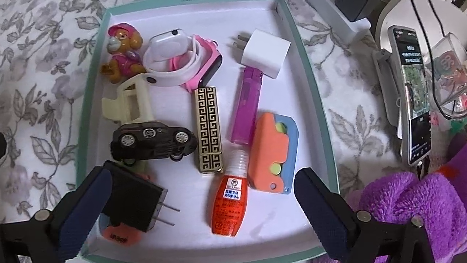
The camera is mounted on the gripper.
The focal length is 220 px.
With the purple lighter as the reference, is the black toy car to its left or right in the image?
left
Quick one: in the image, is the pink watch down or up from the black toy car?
up
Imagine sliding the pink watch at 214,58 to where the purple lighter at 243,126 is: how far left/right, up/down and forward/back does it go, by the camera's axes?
right: 3 cm / down: 7 cm / back: 2 cm
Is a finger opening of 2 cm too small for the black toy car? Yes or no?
yes
